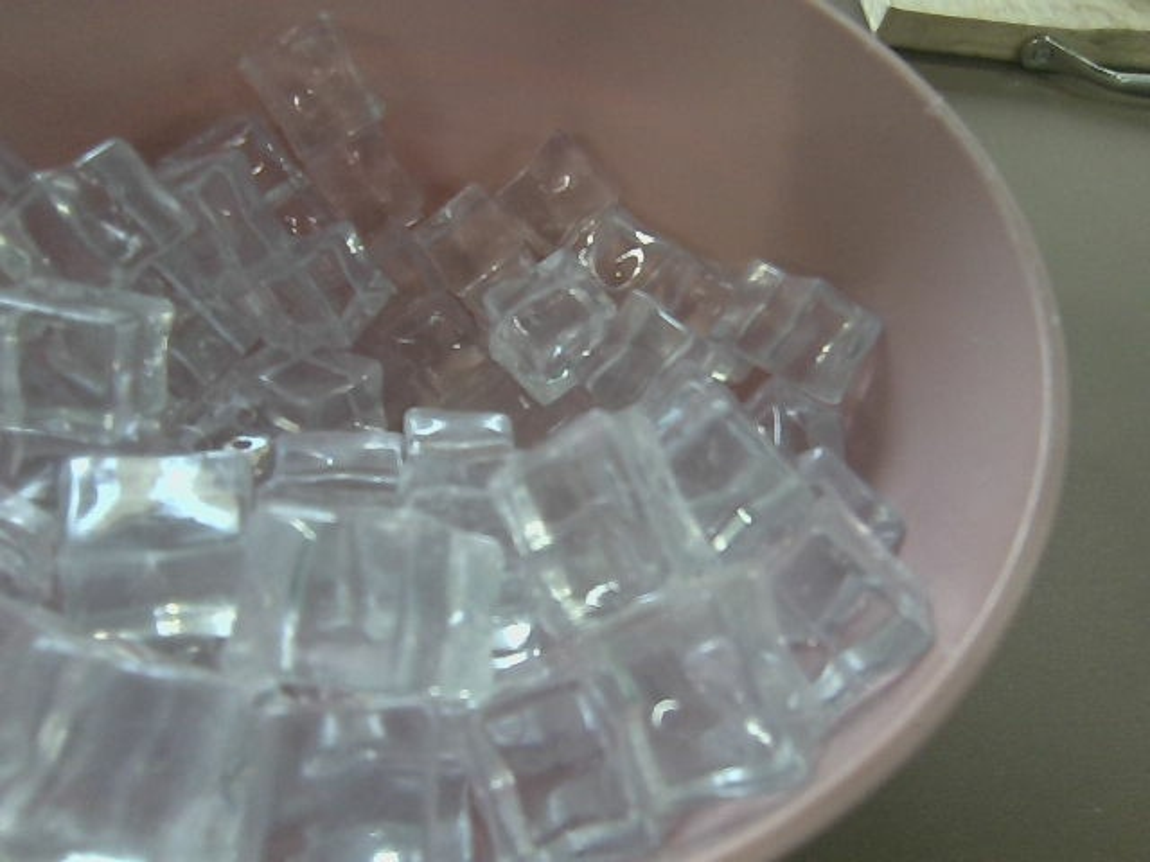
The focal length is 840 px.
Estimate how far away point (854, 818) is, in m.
0.177
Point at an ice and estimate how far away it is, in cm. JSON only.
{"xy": [548, 315], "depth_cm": 21.1}
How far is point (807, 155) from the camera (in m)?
0.182
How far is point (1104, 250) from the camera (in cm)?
28.8
